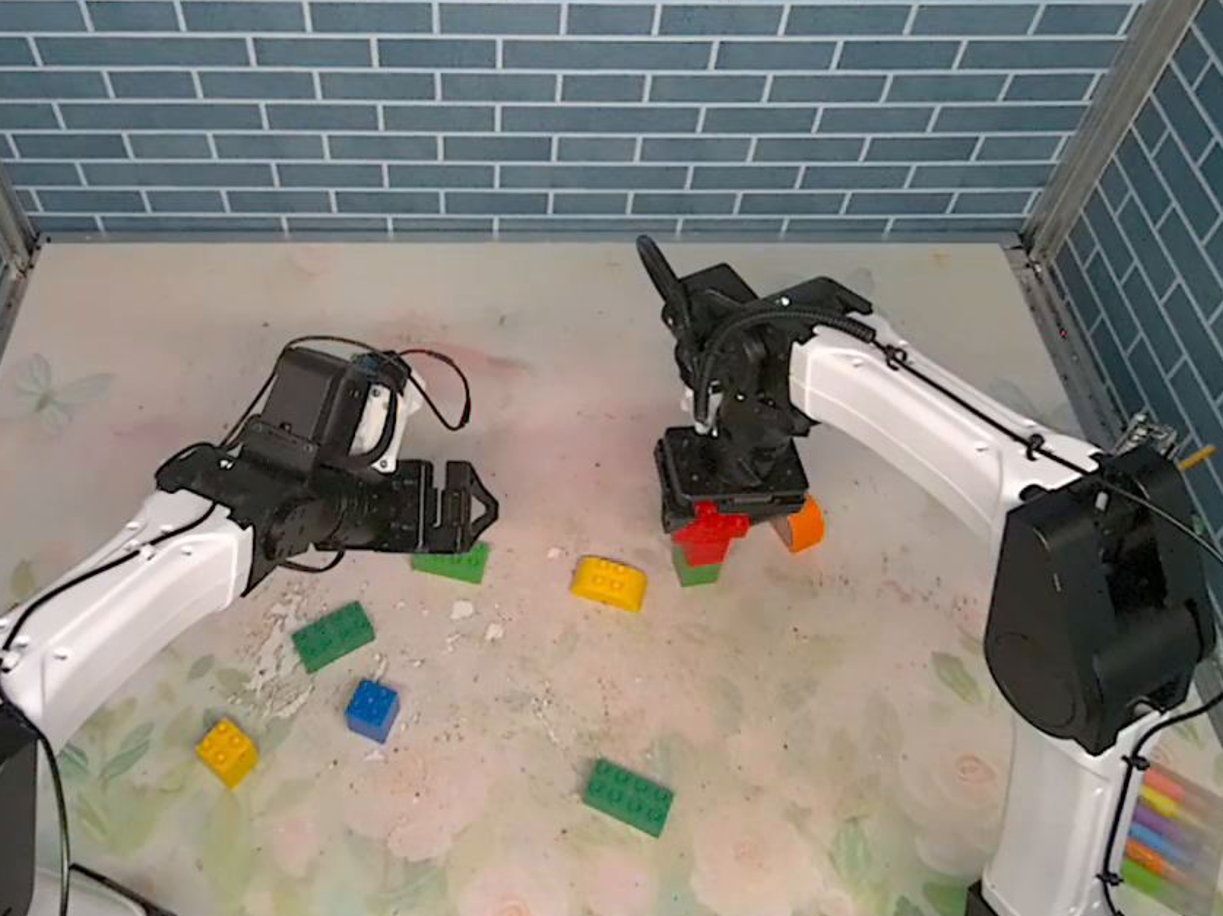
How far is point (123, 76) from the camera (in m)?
1.10
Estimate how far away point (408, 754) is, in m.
0.87
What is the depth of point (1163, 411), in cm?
106.7
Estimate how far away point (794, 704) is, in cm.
89.7
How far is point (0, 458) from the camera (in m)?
1.06
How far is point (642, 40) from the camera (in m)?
1.07
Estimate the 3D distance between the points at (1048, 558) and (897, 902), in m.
0.44
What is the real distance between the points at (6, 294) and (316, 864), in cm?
75.3
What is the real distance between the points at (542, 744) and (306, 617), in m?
0.23
